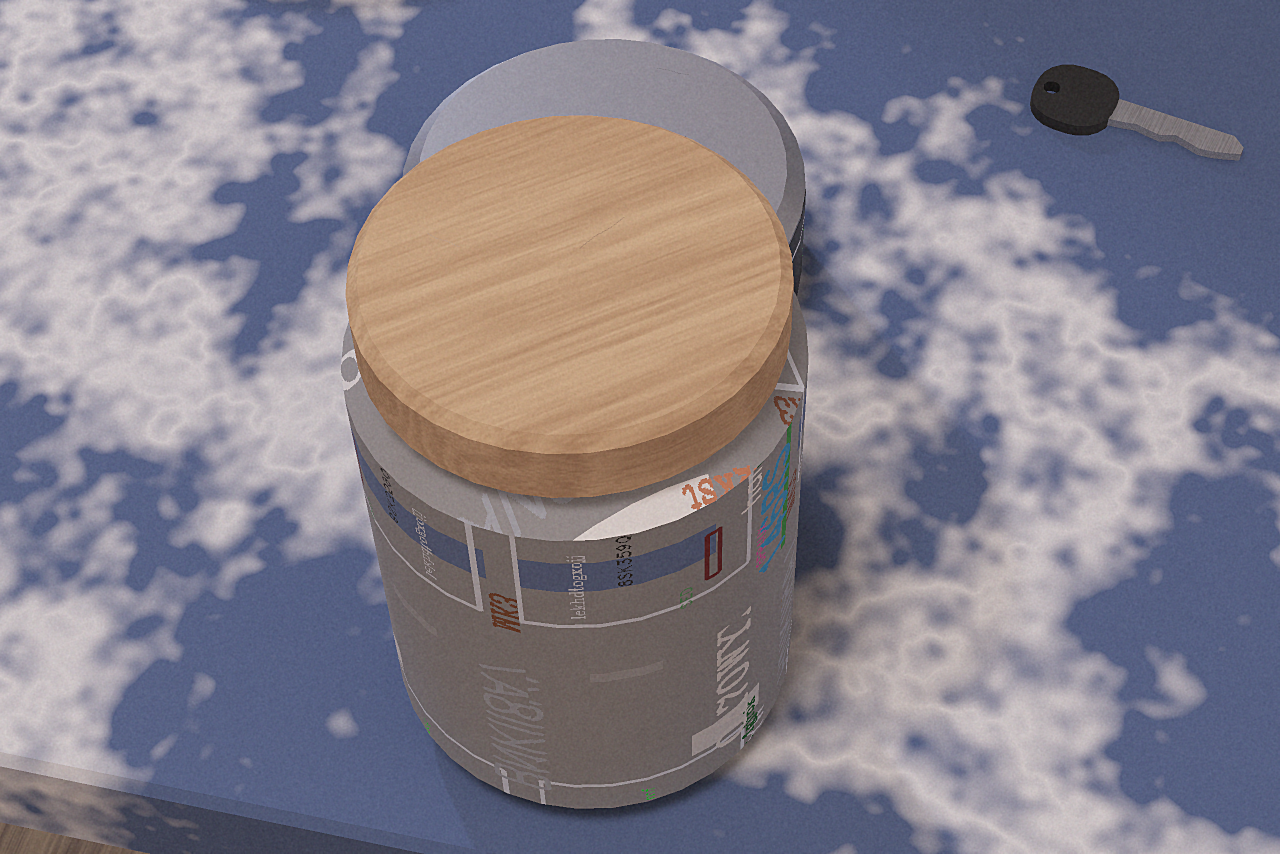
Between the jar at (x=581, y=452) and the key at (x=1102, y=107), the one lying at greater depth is the key.
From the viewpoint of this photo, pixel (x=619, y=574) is thirty-four centimetres away.
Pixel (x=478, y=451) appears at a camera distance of thirty-two centimetres.
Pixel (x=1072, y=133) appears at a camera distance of fifty-one centimetres.
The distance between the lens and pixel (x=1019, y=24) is fifty-three centimetres.
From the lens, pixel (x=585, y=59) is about forty-eight centimetres away.
